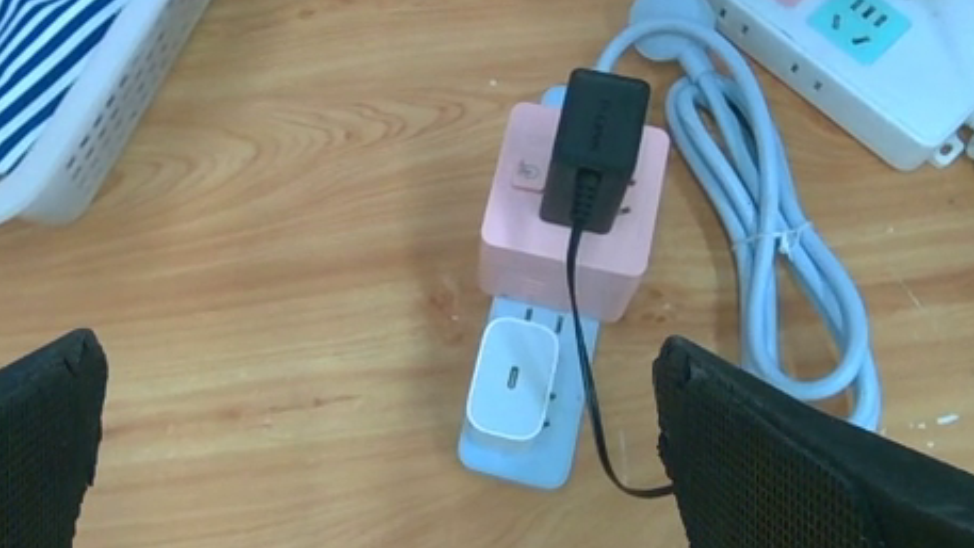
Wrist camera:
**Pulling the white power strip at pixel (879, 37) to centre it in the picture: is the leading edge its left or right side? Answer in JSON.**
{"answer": "left"}

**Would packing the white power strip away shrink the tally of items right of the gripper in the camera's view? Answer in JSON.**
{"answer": "yes"}

